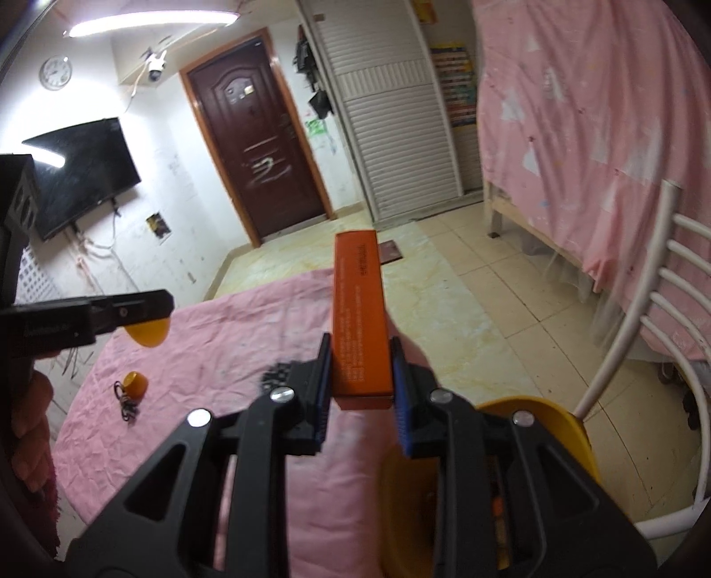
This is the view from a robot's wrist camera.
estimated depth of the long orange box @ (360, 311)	0.1 m.
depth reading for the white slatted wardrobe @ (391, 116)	1.7 m.
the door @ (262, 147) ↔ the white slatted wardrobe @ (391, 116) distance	1.3 m.
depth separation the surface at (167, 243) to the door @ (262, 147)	0.6 m.
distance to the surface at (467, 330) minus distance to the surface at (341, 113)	-0.5 m.
